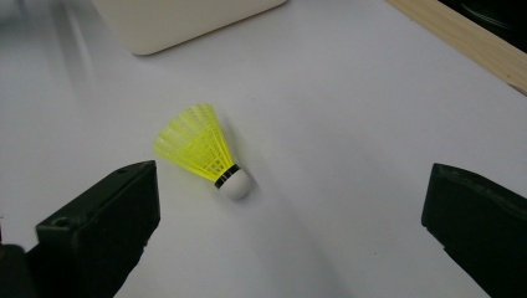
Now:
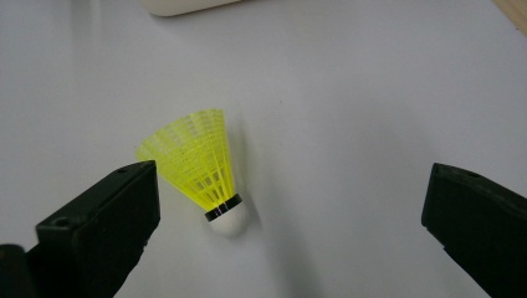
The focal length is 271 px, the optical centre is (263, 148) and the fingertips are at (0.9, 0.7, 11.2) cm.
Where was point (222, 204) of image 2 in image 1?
[225, 172]
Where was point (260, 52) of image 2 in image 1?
[229, 67]
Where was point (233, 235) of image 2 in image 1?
[239, 196]
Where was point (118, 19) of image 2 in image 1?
[107, 62]
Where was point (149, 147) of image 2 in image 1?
[165, 136]
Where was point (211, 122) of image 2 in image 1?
[207, 112]
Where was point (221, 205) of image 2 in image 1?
[225, 173]
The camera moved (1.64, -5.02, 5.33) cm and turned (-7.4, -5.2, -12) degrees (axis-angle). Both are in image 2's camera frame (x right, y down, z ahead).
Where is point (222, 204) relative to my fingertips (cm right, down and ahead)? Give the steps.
In image 1: (225, 172)
Lens distortion: small
Corrected for the turn = (225, 172) rotated by (7.4, 5.2, 12) degrees = (249, 131)
Parallax in y = 131 − 204 = -73 px
Pixels from centre = 131 − 148 = -17 px
Depth = (focal length × move down − pixels from centre × move ahead) / parallax = (271 × (-5.02) − (-17) × 5.33) / (-73) = (-1360.42 − (-90.61)) / (-73) = -1269.81 / (-73) = 17.4 cm
Right of the camera = (x − centre x) × depth / focal length = (222 − 263) × 17.4 / 271 = -2.6 cm
Down from the camera = (y − centre y) × depth / focal length = (204 − 148) × 17.4 / 271 = 3.6 cm
From the fingertips = (right, down, depth) − fingertips = (-2.6, 3.6, 17.4) − (0.9, 0.7, 11.2) = (-3.5, 2.9, 6.2) cm
Between the fingers? no
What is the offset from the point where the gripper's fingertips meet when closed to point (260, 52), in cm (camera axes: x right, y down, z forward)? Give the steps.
In image 1: (229, 67)
Lens distortion: small
Corrected for the turn = (229, 67) rotated by (7.4, 5.2, 12) degrees = (275, 25)
Parallax in y = 25 − 52 = -27 px
Pixels from centre = 25 − 148 = -123 px
Depth = (focal length × move down − pixels from centre × move ahead) / parallax = (271 × (-5.02) − (-123) × 5.33) / (-27) = (-1360.42 − (-655.59)) / (-27) = -704.83 / (-27) = 26.1 cm
Right of the camera = (x − centre x) × depth / focal length = (260 − 263) × 26.1 / 271 = -0.3 cm
Down from the camera = (y − centre y) × depth / focal length = (52 − 148) × 26.1 / 271 = -9.2 cm
From the fingertips = (right, down, depth) − fingertips = (-0.3, -9.2, 26.1) − (0.9, 0.7, 11.2) = (-1.2, -9.9, 14.9) cm
Between the fingers? no
